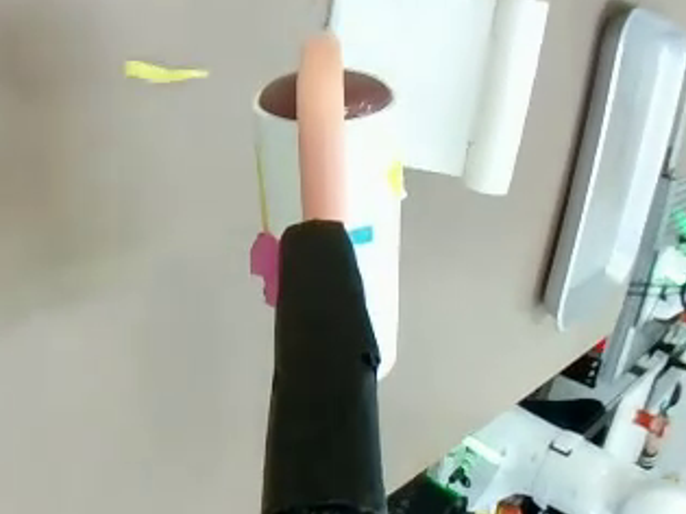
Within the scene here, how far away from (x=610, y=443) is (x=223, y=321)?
197.8 cm

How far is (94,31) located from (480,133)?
0.700 ft

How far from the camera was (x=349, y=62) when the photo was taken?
419 mm

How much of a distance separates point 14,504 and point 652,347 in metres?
2.539

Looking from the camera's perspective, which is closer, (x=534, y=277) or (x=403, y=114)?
(x=403, y=114)

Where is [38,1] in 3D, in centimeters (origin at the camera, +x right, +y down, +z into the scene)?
(-11.3, -9.9, 27.4)

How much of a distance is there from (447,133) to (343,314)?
29.5 centimetres

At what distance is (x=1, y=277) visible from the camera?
0.988 feet

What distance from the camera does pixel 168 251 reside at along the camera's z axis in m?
0.375

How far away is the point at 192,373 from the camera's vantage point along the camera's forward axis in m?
0.421

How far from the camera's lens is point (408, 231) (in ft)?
1.847

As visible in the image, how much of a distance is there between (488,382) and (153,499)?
46.1 centimetres

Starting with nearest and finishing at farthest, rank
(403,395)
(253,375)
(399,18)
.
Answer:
(399,18) → (253,375) → (403,395)

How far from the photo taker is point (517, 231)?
72.6 centimetres

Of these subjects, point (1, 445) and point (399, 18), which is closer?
point (1, 445)

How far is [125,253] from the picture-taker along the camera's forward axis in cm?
35.3

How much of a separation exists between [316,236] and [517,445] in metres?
1.017

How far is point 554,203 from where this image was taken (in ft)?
2.573

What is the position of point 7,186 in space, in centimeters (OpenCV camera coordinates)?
(-13.0, -3.0, 29.1)

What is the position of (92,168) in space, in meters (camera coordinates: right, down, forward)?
(-0.105, -0.039, 0.323)

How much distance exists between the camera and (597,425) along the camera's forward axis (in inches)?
92.02

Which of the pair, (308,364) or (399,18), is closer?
(308,364)

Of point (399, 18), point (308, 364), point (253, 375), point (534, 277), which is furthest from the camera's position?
point (534, 277)
